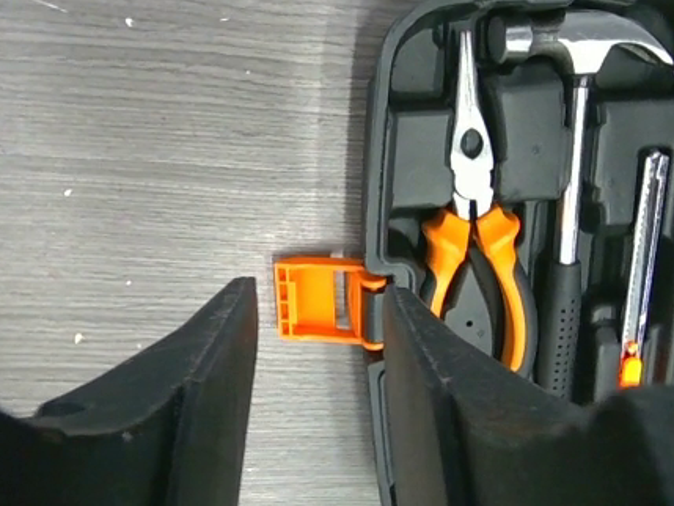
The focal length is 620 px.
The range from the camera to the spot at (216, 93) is 25 centimetres.
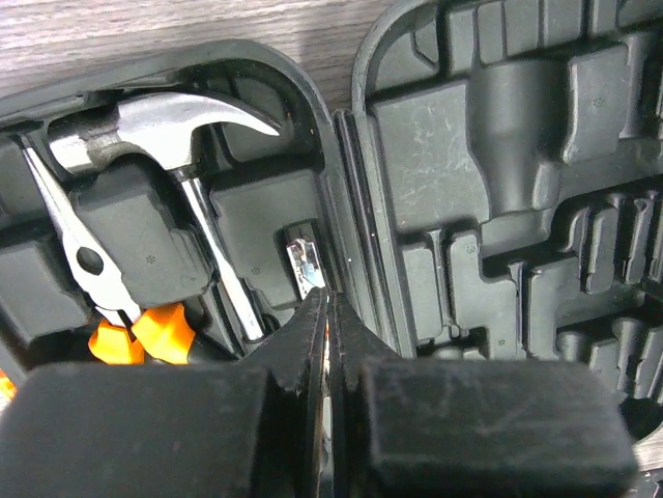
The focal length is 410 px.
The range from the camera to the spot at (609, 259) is 18 centimetres.
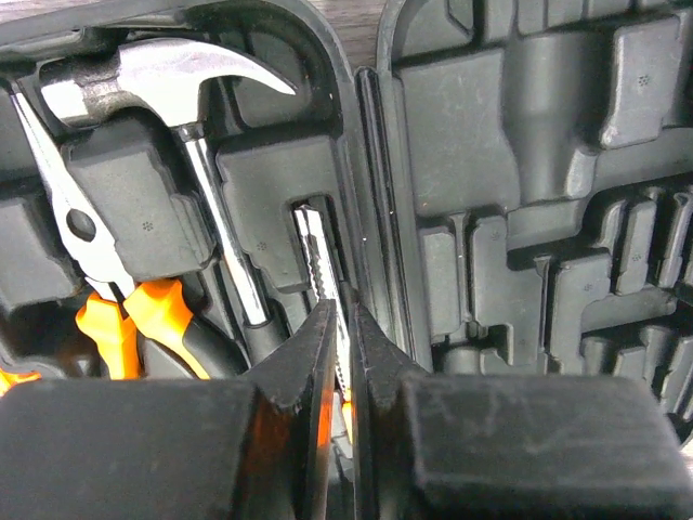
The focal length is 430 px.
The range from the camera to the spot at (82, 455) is 3 centimetres.
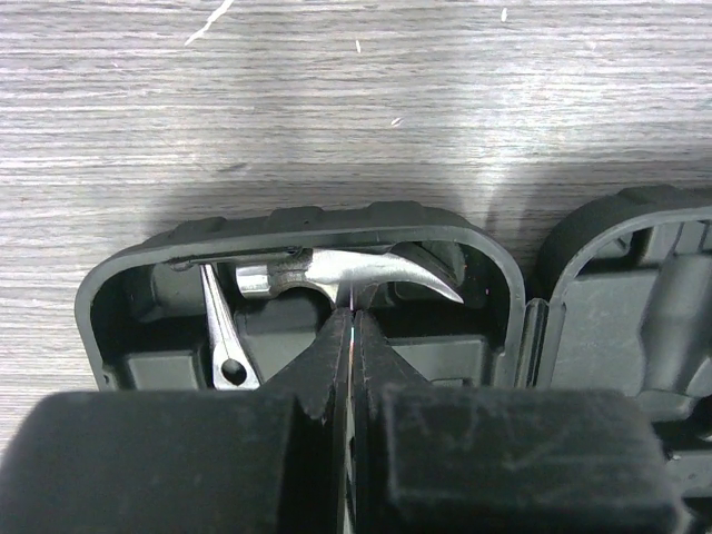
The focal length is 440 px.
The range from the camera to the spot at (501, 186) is 15 centimetres.
